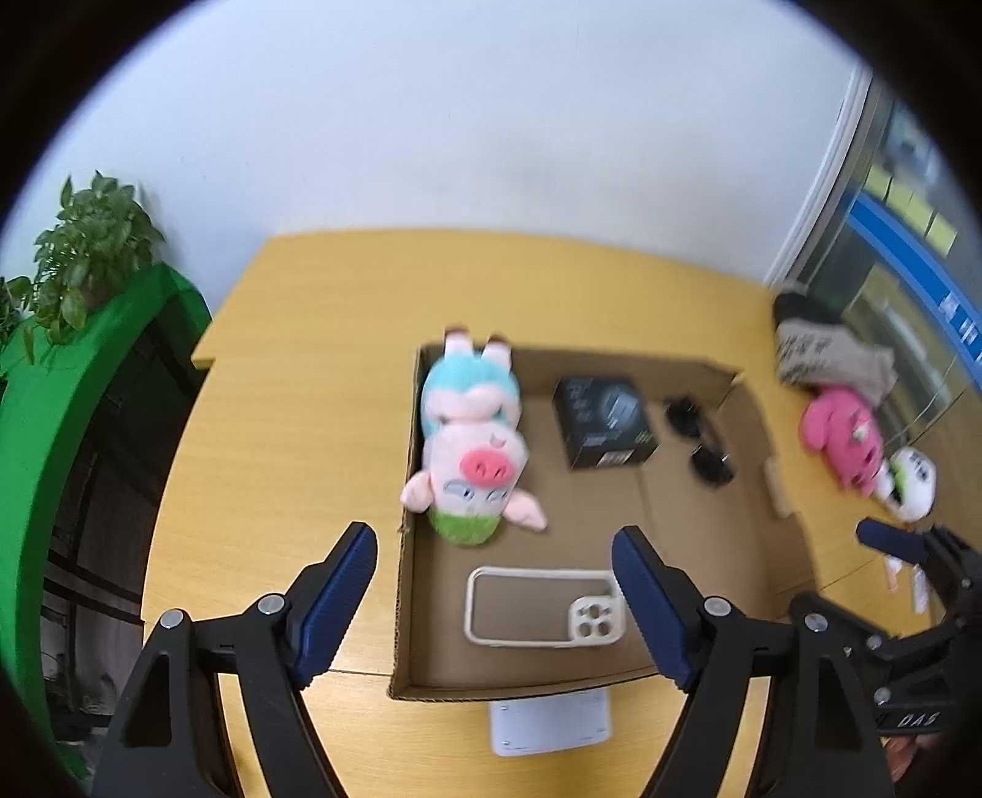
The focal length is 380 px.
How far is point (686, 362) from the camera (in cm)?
44.6
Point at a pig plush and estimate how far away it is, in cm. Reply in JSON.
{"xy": [472, 449], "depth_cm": 30.4}
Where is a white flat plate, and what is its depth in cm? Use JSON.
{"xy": [550, 725], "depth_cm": 25.0}
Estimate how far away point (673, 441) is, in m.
0.460
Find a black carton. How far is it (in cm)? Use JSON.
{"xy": [605, 424], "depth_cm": 40.4}
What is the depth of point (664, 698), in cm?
28.2
